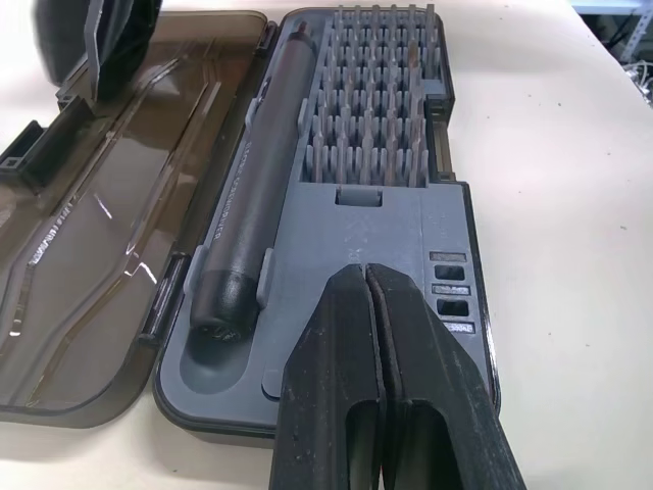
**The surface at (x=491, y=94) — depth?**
7.1 inches

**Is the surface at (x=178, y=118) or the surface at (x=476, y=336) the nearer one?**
The surface at (x=476, y=336)

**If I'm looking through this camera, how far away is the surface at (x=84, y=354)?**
4.3 inches

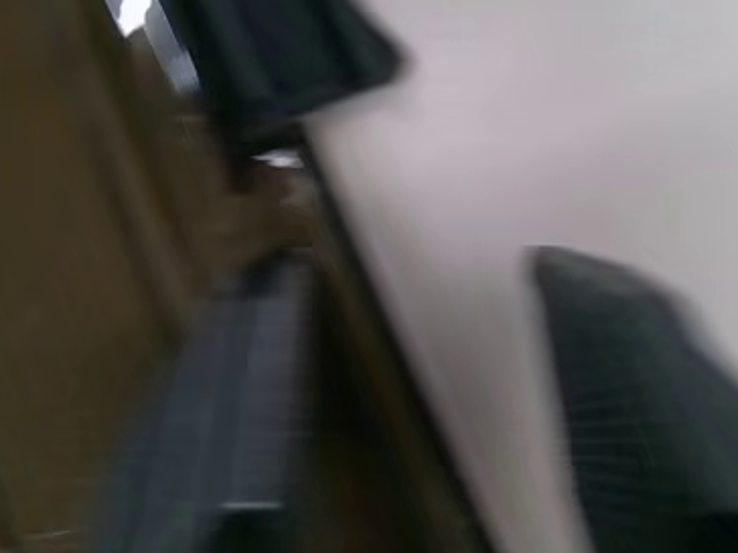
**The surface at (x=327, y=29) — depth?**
4.4 inches

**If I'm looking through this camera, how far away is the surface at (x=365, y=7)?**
4.5 inches

